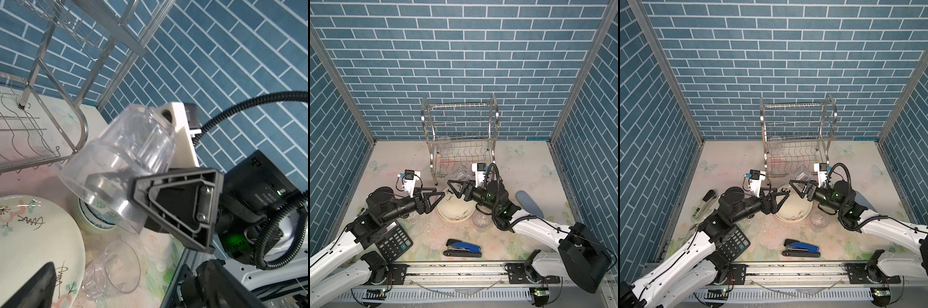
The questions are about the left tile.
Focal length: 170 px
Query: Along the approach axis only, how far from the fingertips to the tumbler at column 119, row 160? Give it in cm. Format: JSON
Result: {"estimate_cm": 6.2}
